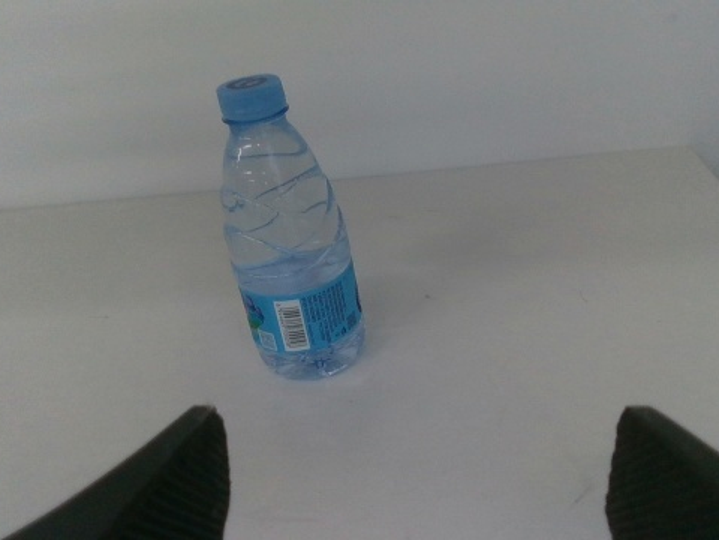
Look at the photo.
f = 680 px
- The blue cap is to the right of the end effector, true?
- no
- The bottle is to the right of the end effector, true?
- no
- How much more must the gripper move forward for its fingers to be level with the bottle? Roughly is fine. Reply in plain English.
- 0.22 m forward.
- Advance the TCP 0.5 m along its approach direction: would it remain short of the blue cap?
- no
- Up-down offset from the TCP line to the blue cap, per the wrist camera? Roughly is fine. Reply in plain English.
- That's 0.04 m up, gripper frame.
